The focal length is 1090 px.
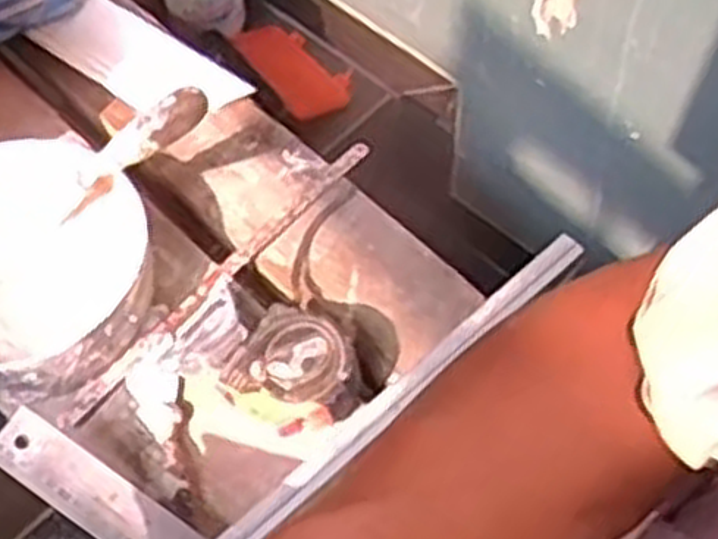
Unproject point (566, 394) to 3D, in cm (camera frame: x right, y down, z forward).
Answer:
(7.2, 4.3, 38.6)

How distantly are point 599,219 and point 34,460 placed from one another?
63.8 cm

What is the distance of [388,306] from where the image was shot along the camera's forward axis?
0.766 metres

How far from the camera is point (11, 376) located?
0.692 m

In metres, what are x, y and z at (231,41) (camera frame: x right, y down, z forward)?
(-0.140, -0.250, 1.182)

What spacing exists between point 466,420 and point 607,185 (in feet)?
2.259

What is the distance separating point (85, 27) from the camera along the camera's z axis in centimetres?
89.5

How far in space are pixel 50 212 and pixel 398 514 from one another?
0.467 meters

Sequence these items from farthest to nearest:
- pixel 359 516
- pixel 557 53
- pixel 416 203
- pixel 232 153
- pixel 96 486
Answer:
pixel 416 203 > pixel 557 53 > pixel 232 153 > pixel 96 486 > pixel 359 516

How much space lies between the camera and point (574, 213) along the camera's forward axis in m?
1.113

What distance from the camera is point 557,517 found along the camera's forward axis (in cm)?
39.7

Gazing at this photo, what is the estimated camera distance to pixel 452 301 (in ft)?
2.552

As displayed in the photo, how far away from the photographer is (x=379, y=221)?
81.0 cm

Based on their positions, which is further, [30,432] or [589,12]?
[589,12]

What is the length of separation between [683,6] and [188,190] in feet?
1.291

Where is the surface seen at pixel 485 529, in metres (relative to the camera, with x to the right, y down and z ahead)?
(0.044, 0.092, 0.391)

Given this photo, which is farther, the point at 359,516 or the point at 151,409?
the point at 151,409

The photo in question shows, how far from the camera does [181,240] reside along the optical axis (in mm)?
790

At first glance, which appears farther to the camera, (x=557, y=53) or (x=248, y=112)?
(x=557, y=53)

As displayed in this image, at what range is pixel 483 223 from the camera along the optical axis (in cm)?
126.9

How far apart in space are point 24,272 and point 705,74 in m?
0.524

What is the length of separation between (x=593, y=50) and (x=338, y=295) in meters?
0.319

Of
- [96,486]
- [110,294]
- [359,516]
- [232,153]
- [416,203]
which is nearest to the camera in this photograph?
[359,516]
